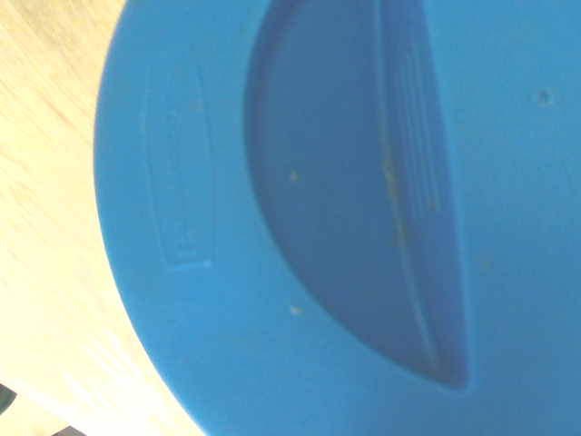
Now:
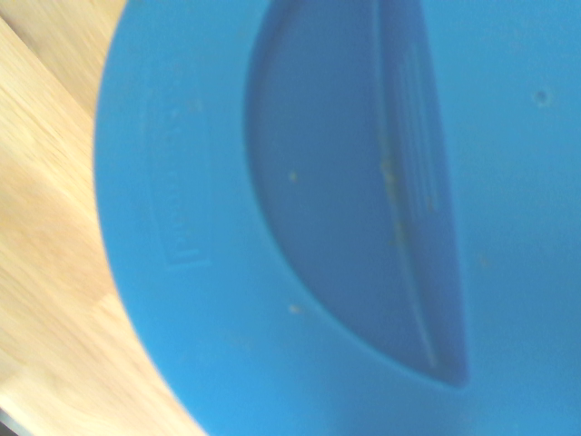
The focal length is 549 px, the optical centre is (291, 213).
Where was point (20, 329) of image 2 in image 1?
out of view
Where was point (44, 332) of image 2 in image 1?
out of view
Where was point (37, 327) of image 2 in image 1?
out of view
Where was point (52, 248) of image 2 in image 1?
out of view
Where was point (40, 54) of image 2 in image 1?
out of view
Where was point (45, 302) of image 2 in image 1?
out of view
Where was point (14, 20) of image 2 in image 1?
out of view
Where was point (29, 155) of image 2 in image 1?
out of view
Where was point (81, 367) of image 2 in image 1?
out of view
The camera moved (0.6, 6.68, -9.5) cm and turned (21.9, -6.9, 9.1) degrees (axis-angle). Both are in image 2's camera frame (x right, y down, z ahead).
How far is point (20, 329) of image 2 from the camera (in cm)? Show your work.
Match in image 1: out of view, so can't triangulate
Depth by eye ≈ 41.2 cm
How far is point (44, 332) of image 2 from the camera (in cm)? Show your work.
Match in image 1: out of view, so can't triangulate
Depth by eye ≈ 41.5 cm
